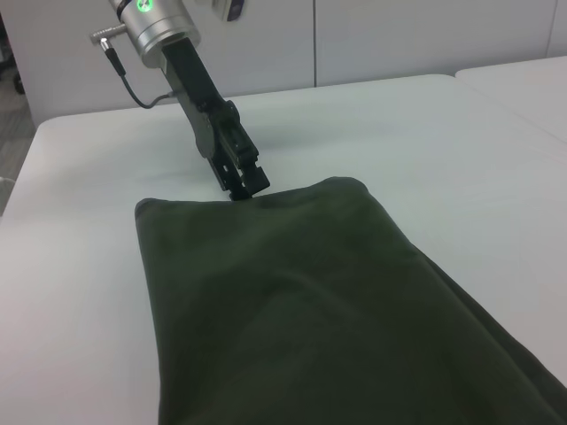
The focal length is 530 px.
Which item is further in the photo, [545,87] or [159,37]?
[545,87]

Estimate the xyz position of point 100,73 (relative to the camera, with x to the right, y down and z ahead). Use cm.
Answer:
(-25.1, -18.8, 72.3)

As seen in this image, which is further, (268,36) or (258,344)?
(268,36)

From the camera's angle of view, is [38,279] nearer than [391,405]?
No

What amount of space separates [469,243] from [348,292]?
0.123 m

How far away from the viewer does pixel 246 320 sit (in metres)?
0.373

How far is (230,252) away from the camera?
1.433ft

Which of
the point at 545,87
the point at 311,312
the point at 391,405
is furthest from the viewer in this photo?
the point at 545,87

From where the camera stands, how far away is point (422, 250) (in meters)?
0.442

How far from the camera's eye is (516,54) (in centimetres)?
86.9

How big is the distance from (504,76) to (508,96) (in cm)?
9.0

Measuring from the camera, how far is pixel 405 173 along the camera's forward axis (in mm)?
562

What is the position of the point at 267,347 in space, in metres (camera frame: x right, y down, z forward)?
(-0.014, 0.087, 0.349)

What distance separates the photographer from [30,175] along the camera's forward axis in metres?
0.594

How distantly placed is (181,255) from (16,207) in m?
0.210

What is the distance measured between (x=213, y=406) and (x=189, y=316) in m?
0.081

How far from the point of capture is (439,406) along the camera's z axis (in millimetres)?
307

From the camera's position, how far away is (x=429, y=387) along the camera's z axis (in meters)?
0.319

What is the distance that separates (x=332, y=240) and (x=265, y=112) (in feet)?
1.104

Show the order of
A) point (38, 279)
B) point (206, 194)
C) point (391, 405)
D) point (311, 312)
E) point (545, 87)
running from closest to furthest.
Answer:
1. point (391, 405)
2. point (311, 312)
3. point (38, 279)
4. point (206, 194)
5. point (545, 87)

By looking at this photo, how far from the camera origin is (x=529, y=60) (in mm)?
861

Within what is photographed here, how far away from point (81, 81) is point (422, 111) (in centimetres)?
45.3

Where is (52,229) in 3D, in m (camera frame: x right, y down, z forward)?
(-0.216, 0.014, 0.496)
